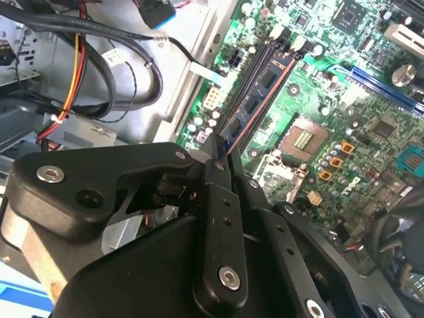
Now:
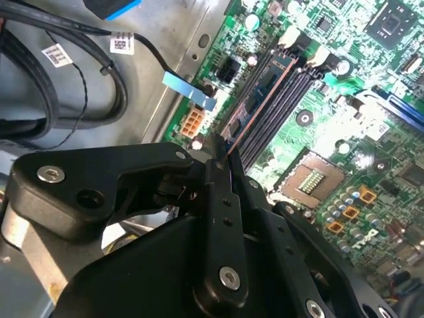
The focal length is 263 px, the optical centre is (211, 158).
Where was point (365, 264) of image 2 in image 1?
[353, 208]
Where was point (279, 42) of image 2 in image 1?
[270, 35]
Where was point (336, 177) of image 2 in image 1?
[322, 134]
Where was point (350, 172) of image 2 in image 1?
[332, 130]
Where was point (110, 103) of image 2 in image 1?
[150, 89]
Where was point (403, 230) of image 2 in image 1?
[378, 174]
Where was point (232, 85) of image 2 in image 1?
[238, 69]
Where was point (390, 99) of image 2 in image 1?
[353, 70]
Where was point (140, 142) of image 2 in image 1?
[172, 117]
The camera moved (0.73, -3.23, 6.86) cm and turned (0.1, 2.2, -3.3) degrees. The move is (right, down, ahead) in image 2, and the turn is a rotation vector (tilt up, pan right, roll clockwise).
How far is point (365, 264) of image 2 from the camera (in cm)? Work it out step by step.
In image 1: (353, 208)
Lens distortion: small
Without the rotation = (353, 208) rotated by (-0.1, -2.2, 3.3) degrees = (337, 215)
Disparity in y = 215 - 264 = -49 px
Pixels from centre = 215 - 158 = 57 px
Depth = (focal length * move down - pixels from centre * move ahead) / disparity = (263 * (-3.23) - 57 * 6.86) / (-49) = (-849.49 - 391.02) / (-49) = -1240.51 / (-49) = 25.3 cm
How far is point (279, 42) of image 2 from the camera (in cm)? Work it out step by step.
In image 1: (270, 35)
Lens distortion: small
Without the rotation = (270, 35) rotated by (-0.1, -2.2, 3.3) degrees = (266, 40)
Disparity in x = 266 - 279 = -13 px
Pixels from centre = 266 - 211 = 55 px
Depth = (focal length * move right - pixels from centre * move ahead) / disparity = (263 * 0.73 - 55 * 6.86) / (-13) = (191.99 - 377.3) / (-13) = -185.31 / (-13) = 14.3 cm
